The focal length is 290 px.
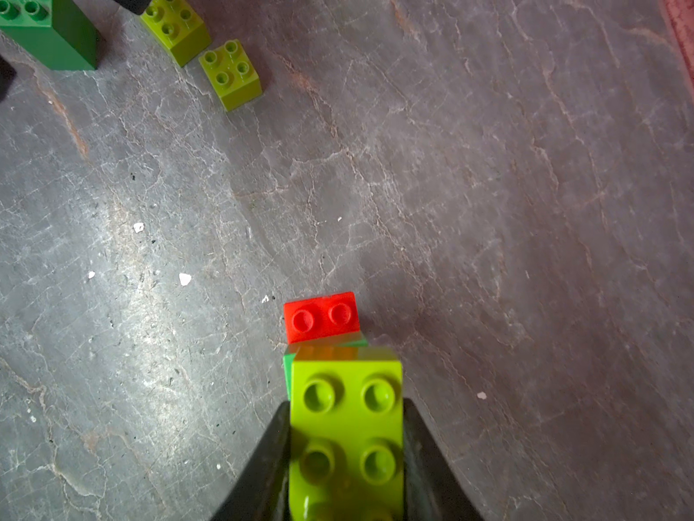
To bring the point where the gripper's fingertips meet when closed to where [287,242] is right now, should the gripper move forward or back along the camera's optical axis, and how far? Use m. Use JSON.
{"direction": "forward", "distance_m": 0.126}

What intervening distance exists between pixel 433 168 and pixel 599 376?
0.693 feet

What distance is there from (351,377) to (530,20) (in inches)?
13.15

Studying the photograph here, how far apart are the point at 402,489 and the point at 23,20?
30.2cm

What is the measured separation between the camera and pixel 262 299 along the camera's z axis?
21.8 centimetres

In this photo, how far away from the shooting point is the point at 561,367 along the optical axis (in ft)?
0.804

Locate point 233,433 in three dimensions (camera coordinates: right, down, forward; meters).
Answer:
(-0.082, 0.116, 0.210)

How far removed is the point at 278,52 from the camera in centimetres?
23.0

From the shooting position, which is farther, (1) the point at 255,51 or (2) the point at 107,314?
(1) the point at 255,51

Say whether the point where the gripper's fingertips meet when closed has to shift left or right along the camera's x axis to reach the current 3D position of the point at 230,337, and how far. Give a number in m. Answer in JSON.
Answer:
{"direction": "left", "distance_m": 0.084}

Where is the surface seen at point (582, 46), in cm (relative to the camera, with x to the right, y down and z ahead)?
(21.4, -18.1, 26.6)

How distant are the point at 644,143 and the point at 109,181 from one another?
1.470ft

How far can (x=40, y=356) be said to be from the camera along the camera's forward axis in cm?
19.6

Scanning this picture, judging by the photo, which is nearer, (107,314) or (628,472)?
(107,314)

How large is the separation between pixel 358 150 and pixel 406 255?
0.087 metres

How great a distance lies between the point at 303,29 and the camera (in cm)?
23.3

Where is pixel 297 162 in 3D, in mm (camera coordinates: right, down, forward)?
(-39, -72, 227)

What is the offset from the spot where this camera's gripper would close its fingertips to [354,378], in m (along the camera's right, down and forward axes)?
(0.004, -0.018, -0.014)

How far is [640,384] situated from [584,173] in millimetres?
173

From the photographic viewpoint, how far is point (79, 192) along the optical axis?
205 millimetres

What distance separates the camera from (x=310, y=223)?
0.225 m

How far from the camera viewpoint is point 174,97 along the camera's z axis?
21.7 centimetres

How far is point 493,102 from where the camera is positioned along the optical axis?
0.825ft

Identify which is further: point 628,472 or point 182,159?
point 628,472

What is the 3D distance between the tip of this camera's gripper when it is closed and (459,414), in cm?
17.4
